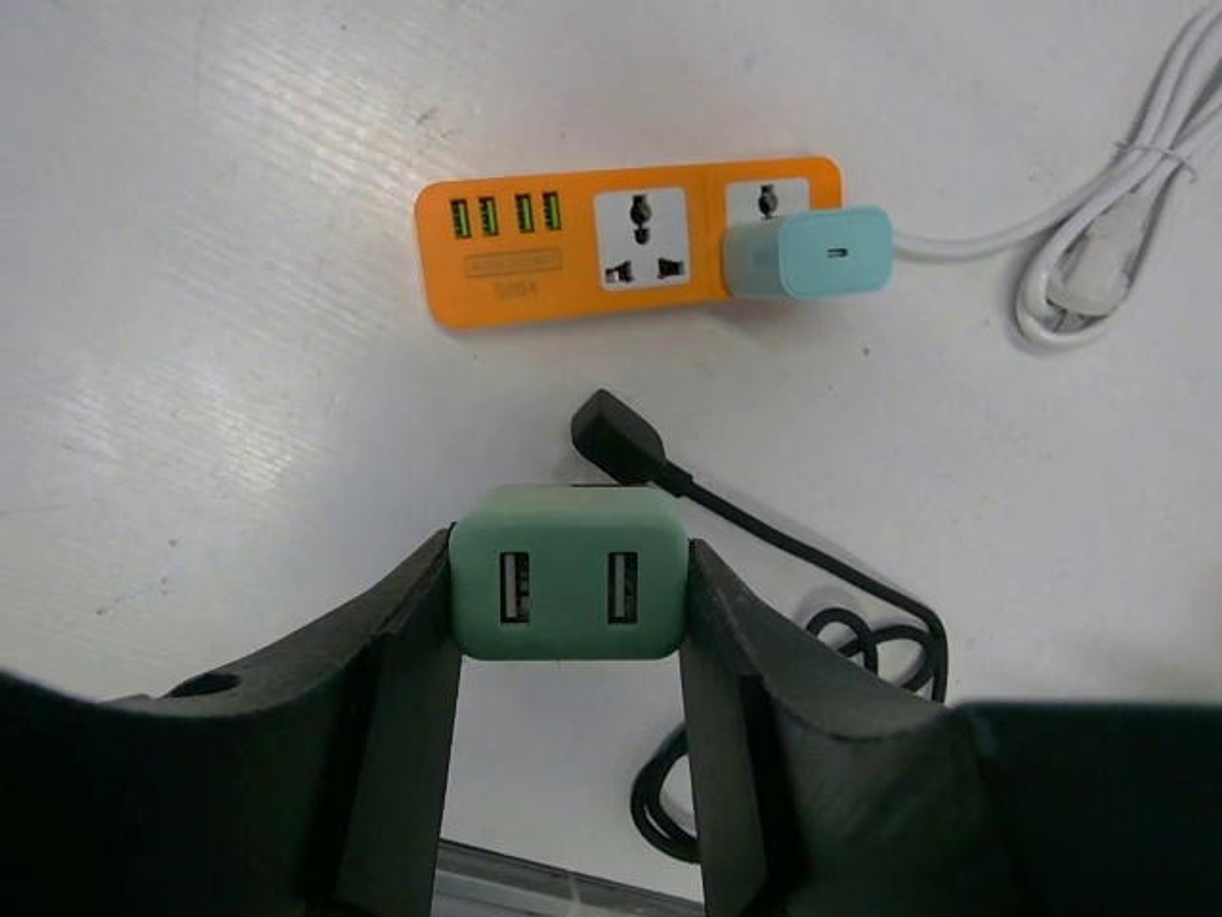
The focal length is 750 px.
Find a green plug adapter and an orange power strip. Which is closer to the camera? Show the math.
Green plug adapter: pixel (562, 572), depth: about 12.7 cm
Orange power strip: pixel (617, 239), depth: about 26.5 cm
Comparison: 12.7 < 26.5
Closer: green plug adapter
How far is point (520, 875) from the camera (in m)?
0.35
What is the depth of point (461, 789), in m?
0.33
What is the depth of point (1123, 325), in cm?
36.7
